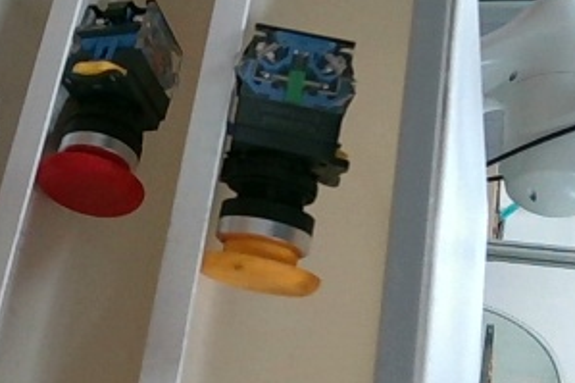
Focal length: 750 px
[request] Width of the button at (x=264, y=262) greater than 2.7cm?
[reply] no
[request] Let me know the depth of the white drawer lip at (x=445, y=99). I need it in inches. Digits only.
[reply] 7.7
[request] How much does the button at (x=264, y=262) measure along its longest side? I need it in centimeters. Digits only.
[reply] 3.3
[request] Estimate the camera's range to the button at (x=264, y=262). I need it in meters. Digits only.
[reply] 0.218
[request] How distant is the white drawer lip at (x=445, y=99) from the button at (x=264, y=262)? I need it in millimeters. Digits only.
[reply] 68
